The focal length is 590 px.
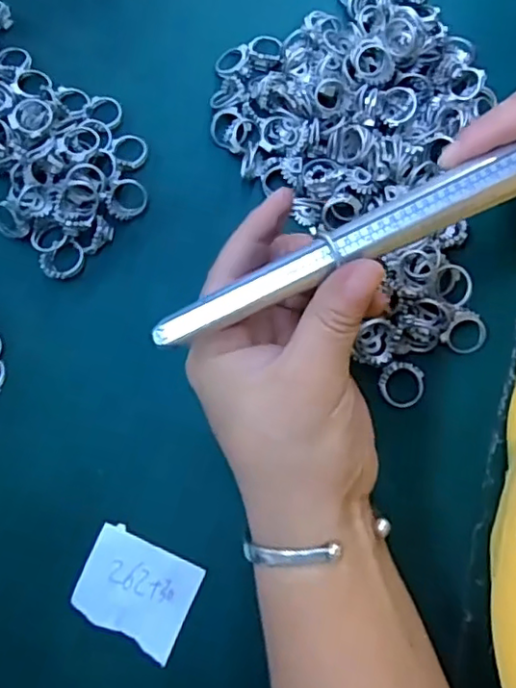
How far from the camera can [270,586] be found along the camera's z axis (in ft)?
0.80

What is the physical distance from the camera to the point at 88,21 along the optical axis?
0.34 m

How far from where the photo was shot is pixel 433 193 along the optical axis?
227mm

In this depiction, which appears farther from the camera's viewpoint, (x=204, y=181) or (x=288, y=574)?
(x=204, y=181)

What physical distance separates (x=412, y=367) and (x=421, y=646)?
11.2 centimetres

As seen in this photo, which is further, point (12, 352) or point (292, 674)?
point (12, 352)

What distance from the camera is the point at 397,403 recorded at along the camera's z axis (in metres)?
0.31

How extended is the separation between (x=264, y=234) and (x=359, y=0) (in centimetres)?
19.3

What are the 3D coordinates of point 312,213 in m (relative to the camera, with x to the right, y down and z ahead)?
(0.030, -0.073, 0.313)

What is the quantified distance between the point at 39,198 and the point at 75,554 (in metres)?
0.18

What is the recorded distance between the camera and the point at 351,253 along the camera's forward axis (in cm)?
22.4

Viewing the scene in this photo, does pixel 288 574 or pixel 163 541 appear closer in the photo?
pixel 288 574

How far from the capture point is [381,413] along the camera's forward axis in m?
0.31

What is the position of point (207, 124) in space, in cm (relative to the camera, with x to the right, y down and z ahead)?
(-3.0, -13.0, 32.6)

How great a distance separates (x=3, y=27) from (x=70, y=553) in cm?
30.3

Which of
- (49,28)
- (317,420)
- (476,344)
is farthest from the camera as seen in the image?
(49,28)

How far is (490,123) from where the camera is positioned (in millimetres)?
223

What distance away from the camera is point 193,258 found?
333 millimetres

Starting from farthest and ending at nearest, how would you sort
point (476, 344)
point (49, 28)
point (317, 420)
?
point (49, 28) → point (476, 344) → point (317, 420)

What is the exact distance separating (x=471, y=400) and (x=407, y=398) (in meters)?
0.03

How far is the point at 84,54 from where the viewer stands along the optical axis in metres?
0.34

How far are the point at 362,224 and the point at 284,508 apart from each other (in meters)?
0.11

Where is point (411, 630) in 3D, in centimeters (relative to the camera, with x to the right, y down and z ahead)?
(5.7, 9.9, 25.4)
